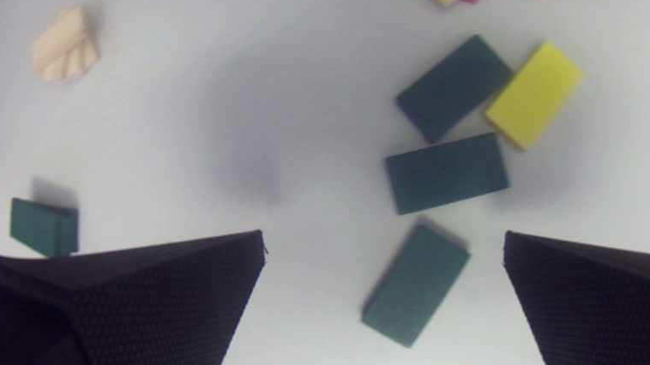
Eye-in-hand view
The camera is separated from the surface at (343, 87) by 0.146 metres.
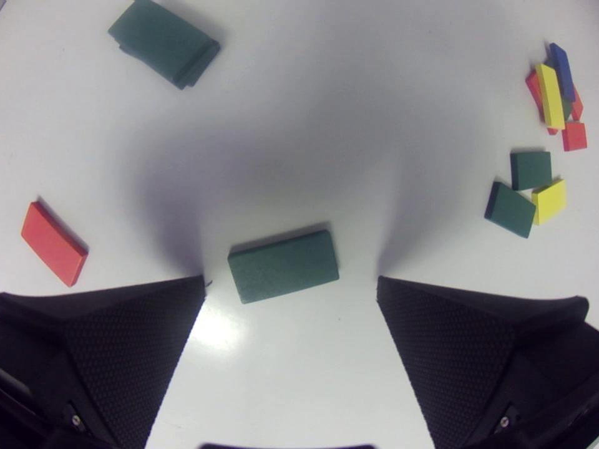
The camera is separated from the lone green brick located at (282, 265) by 0.114 metres.
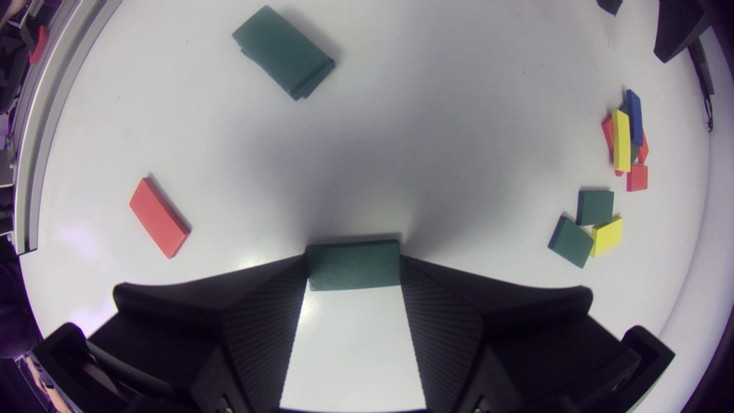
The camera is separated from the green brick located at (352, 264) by 0.138 metres.
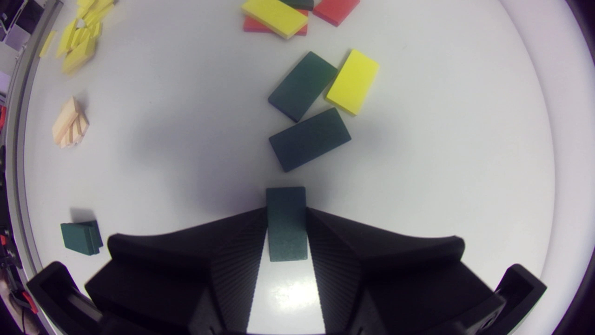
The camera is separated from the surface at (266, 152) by 0.118 metres.
